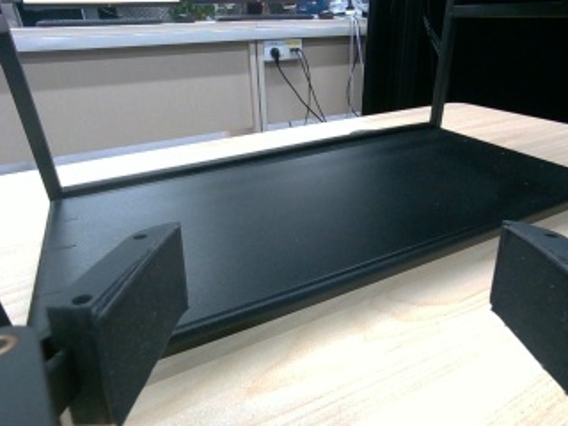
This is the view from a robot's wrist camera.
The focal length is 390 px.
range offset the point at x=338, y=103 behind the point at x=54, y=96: 42 centimeters
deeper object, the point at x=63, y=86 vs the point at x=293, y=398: the point at x=63, y=86
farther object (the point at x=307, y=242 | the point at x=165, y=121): the point at x=165, y=121
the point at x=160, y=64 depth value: 127 centimeters
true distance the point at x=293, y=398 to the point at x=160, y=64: 132 centimeters
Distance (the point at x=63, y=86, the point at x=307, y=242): 124 centimeters
